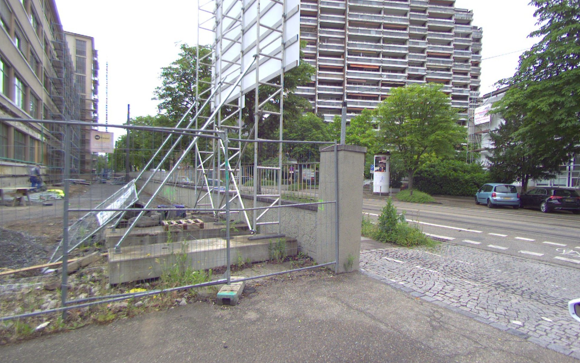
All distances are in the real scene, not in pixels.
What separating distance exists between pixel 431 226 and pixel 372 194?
57.2ft

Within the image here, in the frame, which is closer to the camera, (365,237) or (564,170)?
(365,237)

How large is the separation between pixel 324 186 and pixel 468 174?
90.3ft

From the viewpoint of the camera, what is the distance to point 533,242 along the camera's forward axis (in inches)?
321

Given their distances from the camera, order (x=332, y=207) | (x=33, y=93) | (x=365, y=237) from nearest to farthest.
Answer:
(x=332, y=207), (x=365, y=237), (x=33, y=93)

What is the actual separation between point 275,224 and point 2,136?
2625 centimetres

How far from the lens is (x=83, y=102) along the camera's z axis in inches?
2483

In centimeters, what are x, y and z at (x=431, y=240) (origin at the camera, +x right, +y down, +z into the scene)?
(386, 154, 810)

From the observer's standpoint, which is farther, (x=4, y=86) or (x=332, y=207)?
(x=4, y=86)

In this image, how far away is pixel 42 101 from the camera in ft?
113

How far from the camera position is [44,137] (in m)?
35.3

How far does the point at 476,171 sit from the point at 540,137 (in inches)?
247

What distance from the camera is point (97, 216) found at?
22.6 feet

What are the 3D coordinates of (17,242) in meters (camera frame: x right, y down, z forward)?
(-4.95, 1.06, 5.47)

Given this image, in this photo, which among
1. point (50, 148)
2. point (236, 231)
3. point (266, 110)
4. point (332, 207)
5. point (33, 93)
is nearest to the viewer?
point (332, 207)

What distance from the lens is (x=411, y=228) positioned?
7.95 m

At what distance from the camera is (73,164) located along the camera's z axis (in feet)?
10.1

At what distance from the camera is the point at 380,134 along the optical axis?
28589 millimetres

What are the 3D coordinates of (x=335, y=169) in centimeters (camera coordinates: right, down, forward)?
(71, -18, 467)

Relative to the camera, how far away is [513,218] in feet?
40.9

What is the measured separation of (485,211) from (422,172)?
16.6 metres

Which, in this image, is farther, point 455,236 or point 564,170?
point 564,170

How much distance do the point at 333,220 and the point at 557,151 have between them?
2360cm
